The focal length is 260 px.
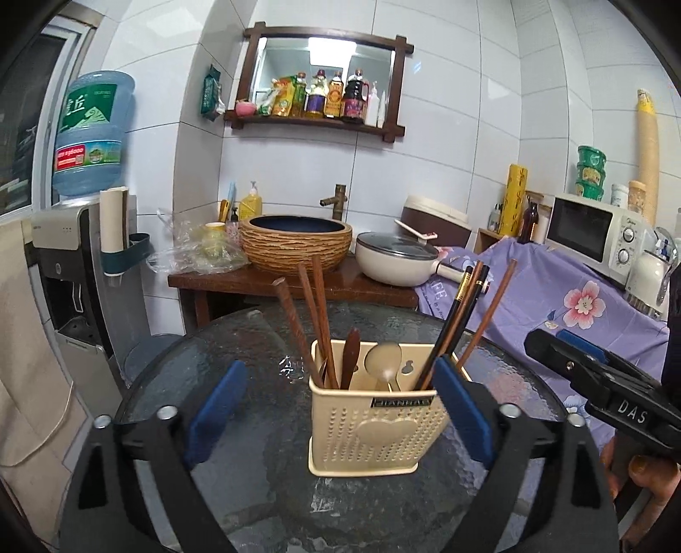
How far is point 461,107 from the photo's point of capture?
37.38 inches

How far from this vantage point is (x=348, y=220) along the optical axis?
1.138 m

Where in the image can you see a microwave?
(596, 238)

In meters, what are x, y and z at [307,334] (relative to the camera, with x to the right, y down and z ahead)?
(-0.066, 0.100, 0.526)

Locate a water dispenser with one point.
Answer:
(72, 238)

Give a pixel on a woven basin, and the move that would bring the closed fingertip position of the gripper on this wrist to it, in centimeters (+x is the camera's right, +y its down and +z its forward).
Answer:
(296, 243), offset (-12.2, -15.5, 59.0)

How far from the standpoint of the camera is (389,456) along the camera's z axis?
9.20 inches

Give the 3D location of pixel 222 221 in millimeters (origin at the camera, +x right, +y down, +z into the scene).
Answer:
(-499, -274, 1012)

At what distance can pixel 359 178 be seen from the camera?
1069 millimetres

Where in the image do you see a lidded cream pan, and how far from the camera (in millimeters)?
(396, 260), 750 millimeters

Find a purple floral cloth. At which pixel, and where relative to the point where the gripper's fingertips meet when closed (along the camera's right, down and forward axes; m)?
[553,294], offset (0.738, -0.007, 0.547)

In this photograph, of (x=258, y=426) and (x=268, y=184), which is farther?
(x=268, y=184)

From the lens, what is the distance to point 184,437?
6.5cm

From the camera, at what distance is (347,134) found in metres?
0.988

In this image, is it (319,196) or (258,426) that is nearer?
(258,426)

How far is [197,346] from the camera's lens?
428mm

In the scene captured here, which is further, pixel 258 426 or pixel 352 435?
pixel 258 426

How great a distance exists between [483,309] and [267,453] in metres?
0.710

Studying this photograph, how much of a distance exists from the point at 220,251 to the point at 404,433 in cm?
74.1

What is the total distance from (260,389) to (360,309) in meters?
0.357

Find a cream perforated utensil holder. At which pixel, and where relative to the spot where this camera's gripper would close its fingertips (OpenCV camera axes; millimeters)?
(375,430), offset (32, 94, 76)

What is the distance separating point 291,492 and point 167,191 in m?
0.830

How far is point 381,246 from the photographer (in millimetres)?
775
